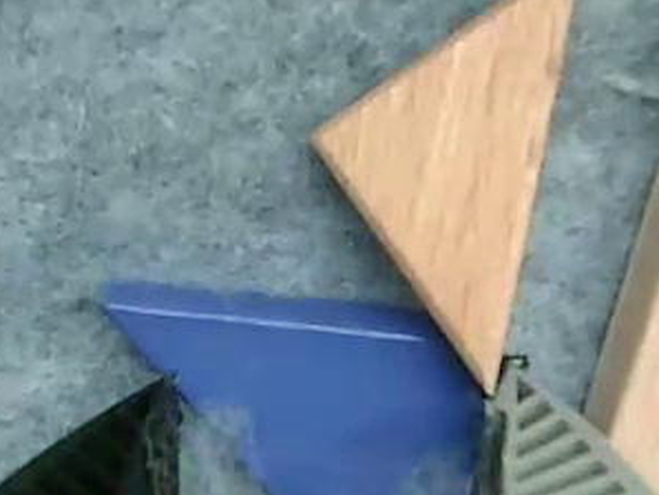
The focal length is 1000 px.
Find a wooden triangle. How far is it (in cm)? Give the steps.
Pixel: (456, 164)
Edge pixels: (321, 125), (538, 171)
Span in the image = √((538 − 321)² + (171 − 125)²) = 222 px
True span ≈ 2.4 cm
Depth = focal length × true span ÷ span in the image = 1000 × 2.4 ÷ 222 = 10.8 cm
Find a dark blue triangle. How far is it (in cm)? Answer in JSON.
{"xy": [290, 352], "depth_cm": 12.1}
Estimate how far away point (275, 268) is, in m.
0.121
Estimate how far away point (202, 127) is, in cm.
11.6
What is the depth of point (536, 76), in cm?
10.5
